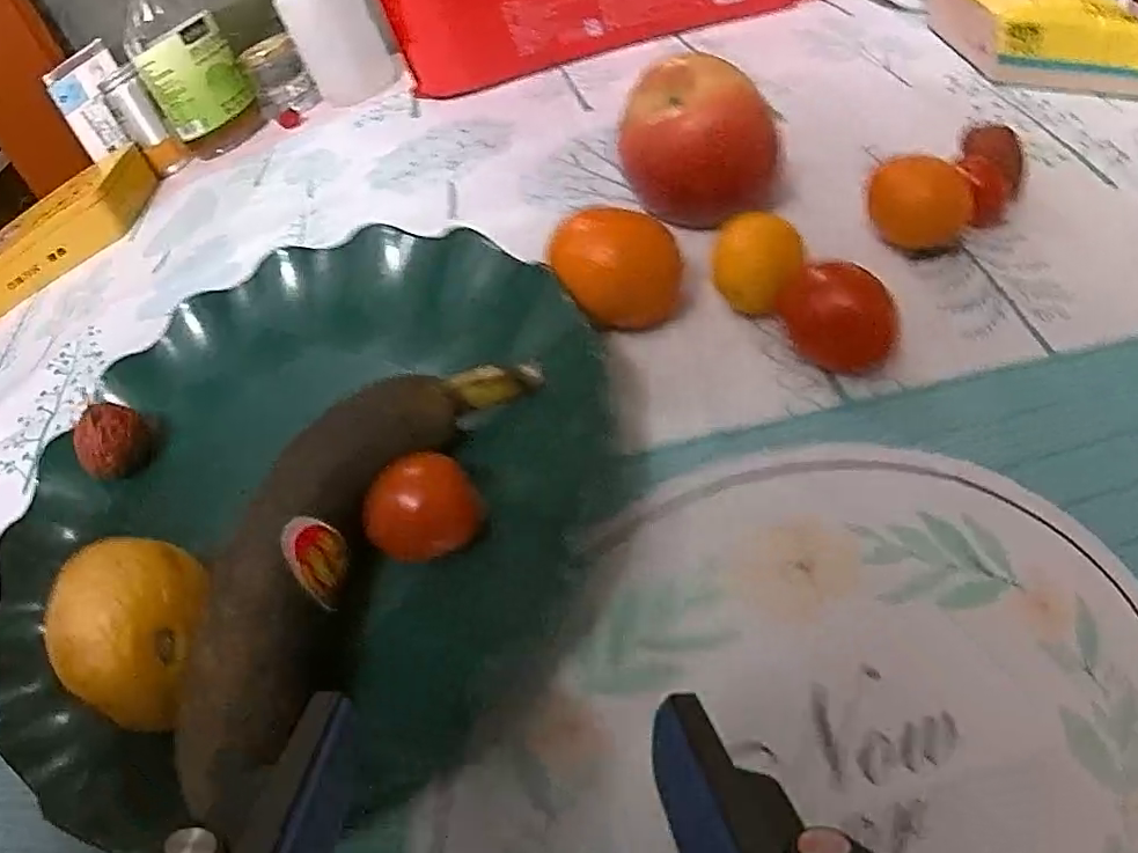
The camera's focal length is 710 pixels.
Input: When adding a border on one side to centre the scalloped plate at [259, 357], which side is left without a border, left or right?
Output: Right
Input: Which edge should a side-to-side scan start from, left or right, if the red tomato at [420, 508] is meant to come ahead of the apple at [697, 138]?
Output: Left
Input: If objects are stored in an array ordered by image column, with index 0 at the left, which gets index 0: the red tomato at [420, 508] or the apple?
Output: The red tomato
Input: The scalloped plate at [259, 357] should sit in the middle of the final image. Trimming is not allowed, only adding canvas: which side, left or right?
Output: Left
